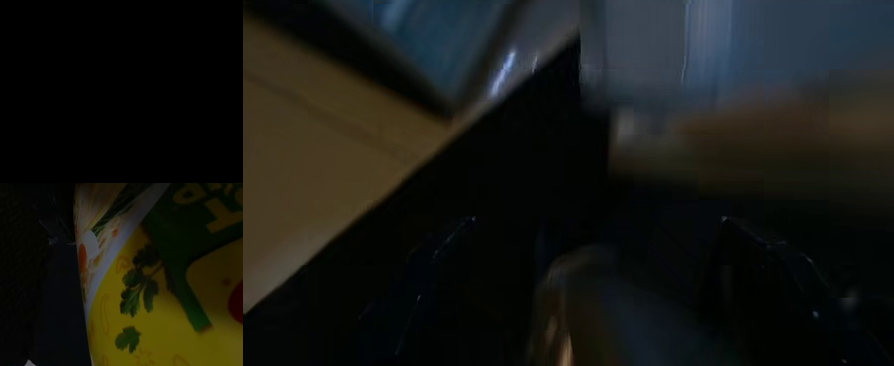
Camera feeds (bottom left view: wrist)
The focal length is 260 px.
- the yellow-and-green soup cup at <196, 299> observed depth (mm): 56
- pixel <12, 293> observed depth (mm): 564
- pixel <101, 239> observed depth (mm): 66
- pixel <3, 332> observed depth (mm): 563
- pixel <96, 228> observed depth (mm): 69
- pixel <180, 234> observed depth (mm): 61
